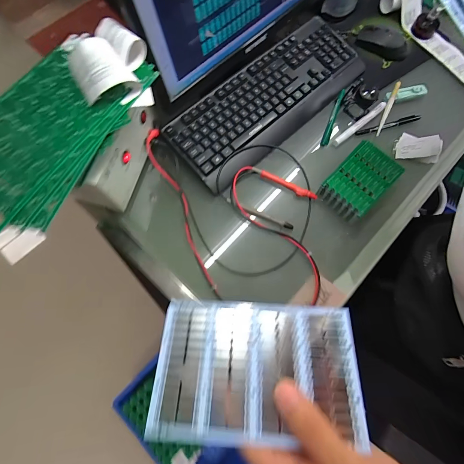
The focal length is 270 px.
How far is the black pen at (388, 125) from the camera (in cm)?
53.6
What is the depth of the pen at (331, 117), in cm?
53.5
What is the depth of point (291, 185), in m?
0.489
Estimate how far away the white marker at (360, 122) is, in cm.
53.3
